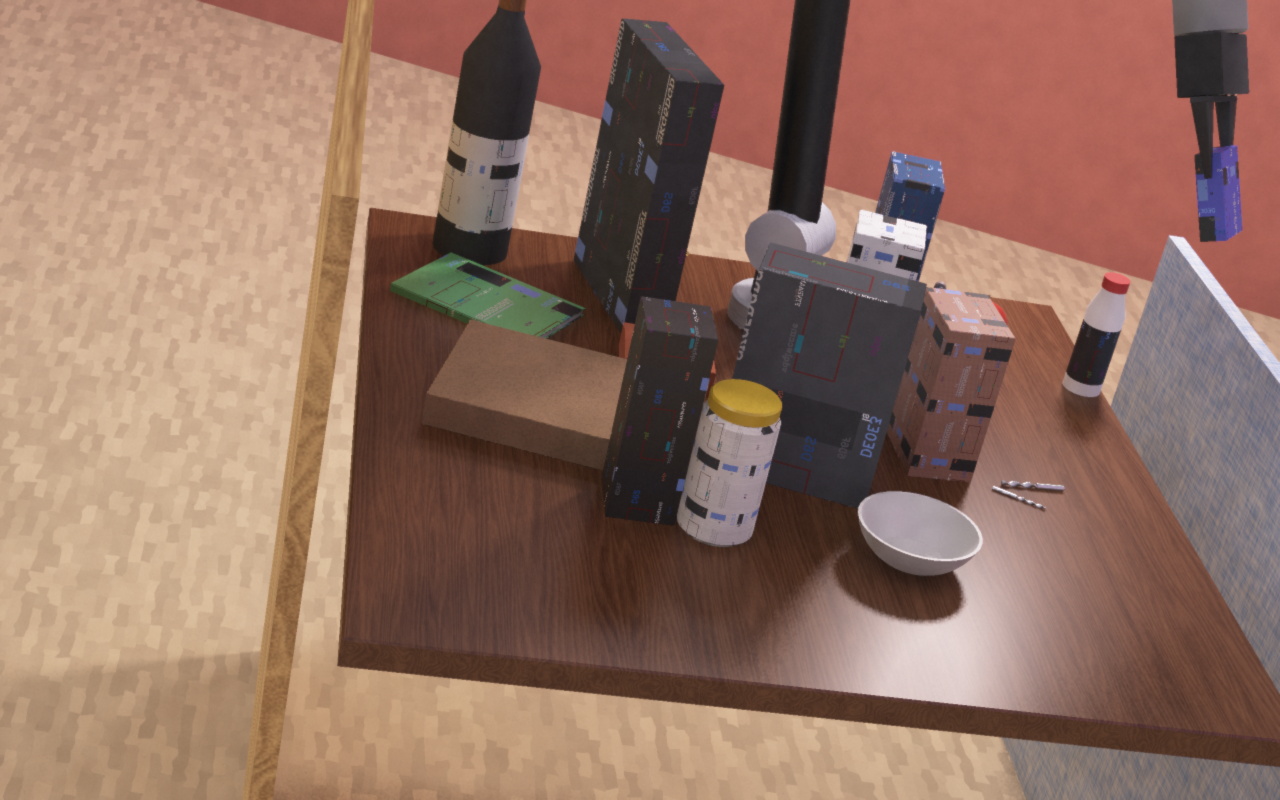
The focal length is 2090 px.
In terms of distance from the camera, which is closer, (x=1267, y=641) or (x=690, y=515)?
(x=690, y=515)

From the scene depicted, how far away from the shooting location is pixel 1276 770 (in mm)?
2160

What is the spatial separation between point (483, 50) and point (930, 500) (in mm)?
711

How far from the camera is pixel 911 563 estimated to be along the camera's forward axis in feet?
6.361

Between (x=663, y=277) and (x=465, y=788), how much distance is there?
2.445 feet

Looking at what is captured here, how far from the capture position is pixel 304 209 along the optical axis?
4.058 m

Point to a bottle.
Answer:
(1097, 337)

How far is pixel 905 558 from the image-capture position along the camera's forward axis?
6.353 ft

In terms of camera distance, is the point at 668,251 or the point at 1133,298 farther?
the point at 1133,298

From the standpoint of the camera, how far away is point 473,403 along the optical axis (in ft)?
6.654

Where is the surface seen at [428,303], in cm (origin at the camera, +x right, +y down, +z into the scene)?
(-23.0, -10.5, 227.3)

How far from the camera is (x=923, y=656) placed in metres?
1.855

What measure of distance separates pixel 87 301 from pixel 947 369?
1.927 meters

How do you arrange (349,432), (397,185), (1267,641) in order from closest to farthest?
(1267,641)
(349,432)
(397,185)

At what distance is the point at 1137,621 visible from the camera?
198.1cm

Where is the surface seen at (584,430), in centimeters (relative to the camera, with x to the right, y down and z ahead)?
(-5.4, 3.0, 202.4)

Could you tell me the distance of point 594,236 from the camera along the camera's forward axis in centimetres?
239.2

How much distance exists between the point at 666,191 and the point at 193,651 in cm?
98.1
